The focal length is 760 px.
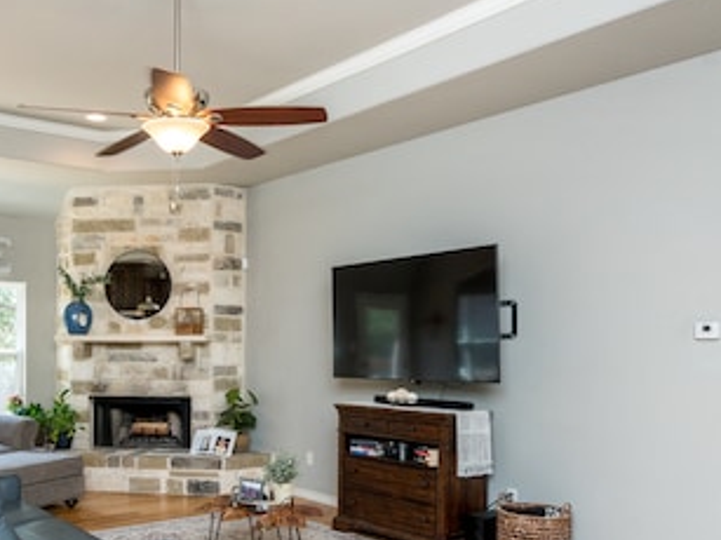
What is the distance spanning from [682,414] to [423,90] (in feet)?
7.69

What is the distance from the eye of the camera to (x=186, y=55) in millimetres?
4765

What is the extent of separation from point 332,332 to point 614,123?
2.66 m

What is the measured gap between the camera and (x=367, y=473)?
5.22 metres

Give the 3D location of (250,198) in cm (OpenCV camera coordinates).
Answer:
(-108, -67, 734)

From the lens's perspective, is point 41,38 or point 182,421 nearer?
point 41,38

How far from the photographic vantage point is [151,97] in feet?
11.0

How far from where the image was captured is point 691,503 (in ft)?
13.7

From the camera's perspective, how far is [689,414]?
13.9ft

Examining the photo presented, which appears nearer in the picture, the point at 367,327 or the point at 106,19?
the point at 106,19

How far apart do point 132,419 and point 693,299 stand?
4.99 meters

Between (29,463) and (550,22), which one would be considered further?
(29,463)

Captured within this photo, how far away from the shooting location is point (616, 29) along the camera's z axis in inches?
156

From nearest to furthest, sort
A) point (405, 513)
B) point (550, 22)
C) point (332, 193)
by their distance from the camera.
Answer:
point (550, 22) → point (405, 513) → point (332, 193)

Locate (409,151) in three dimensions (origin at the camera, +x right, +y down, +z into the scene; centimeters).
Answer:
(34, -85, 586)

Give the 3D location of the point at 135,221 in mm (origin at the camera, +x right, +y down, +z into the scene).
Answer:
(-2143, -444, 7097)

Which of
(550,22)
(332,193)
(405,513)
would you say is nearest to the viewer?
(550,22)

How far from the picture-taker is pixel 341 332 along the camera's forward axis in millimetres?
5931

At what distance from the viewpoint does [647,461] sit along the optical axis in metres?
4.39

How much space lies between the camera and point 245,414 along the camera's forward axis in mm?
6821

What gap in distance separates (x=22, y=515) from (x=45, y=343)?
4.22m

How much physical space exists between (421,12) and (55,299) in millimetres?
5219

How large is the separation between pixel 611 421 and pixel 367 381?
2085mm
